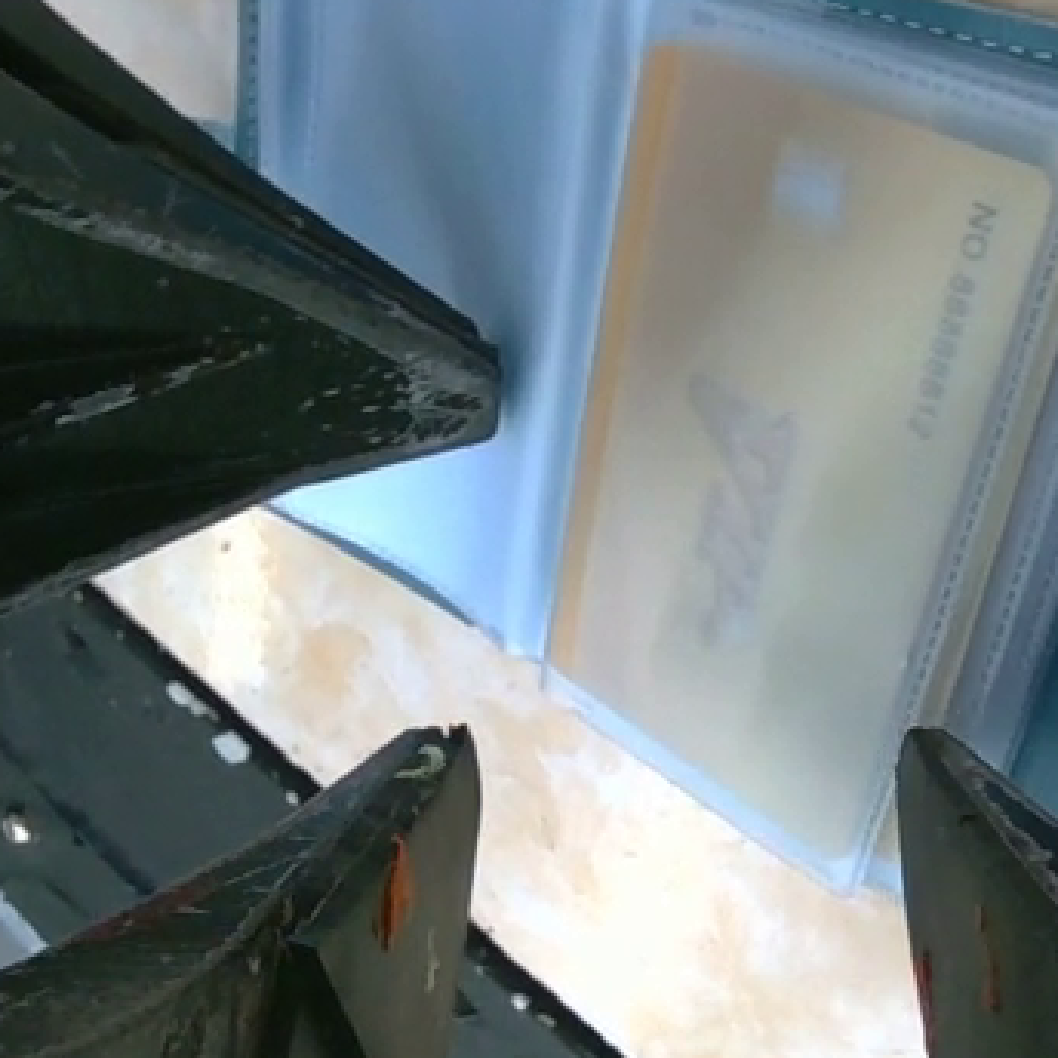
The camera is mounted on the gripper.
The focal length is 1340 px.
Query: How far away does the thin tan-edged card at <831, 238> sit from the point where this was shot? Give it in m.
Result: 0.145
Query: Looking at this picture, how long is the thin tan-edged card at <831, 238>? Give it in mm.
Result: 86
